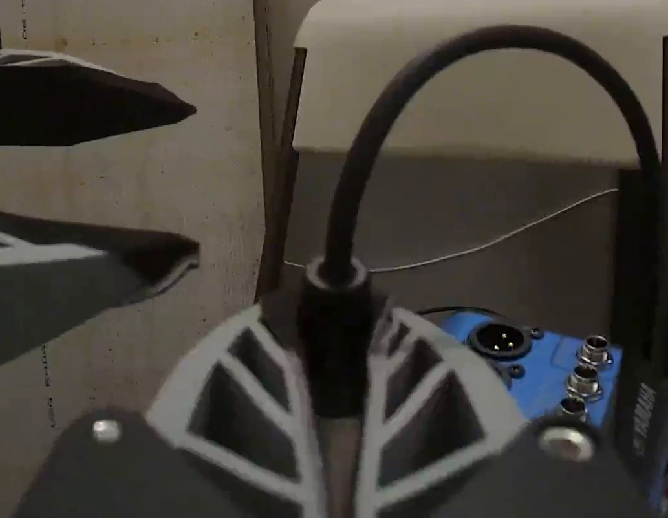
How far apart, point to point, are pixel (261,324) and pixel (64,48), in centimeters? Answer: Looks like 87.1 cm.
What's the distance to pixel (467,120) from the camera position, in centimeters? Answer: 74.4 cm, roughly.
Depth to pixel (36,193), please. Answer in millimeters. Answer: 882 mm, roughly.
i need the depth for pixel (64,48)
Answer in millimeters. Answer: It's 837 mm away.
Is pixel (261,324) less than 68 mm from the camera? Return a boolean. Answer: False
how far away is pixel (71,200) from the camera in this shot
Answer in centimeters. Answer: I'd say 88.5 cm.
